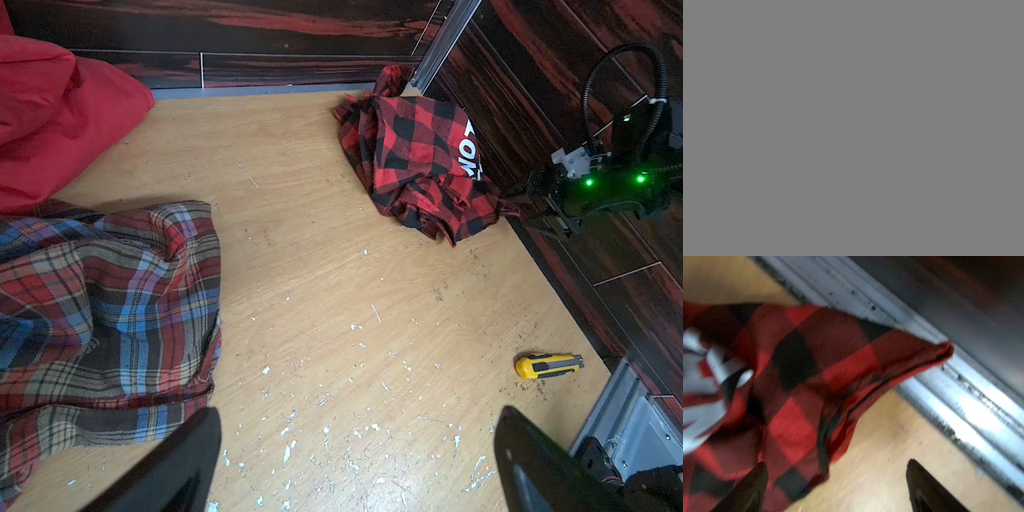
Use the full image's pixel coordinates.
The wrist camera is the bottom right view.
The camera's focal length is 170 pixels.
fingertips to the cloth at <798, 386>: 5.6 cm
